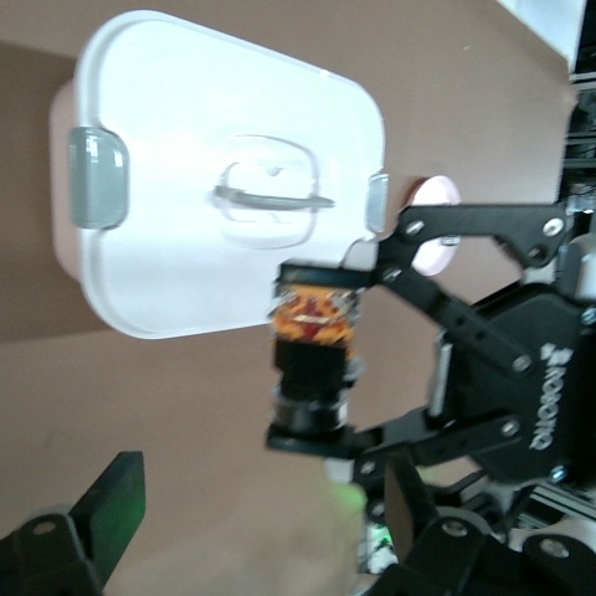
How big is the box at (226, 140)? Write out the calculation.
Physical size ≈ 23.6 cm
Edge pixels: (223, 33), (233, 327)
Size in pixels = √((233 - 223)² + (327 - 33)²) = 294 px
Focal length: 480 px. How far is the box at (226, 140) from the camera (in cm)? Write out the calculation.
Depth = focal length × physical size / size in pixels = 480 × 23.6 / 294 = 38.5 cm
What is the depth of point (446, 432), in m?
0.181
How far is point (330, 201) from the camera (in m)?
0.474
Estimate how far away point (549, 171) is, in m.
1.289
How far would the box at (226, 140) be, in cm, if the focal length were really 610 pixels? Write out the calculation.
Depth = focal length × physical size / size in pixels = 610 × 23.6 / 294 = 49.0 cm
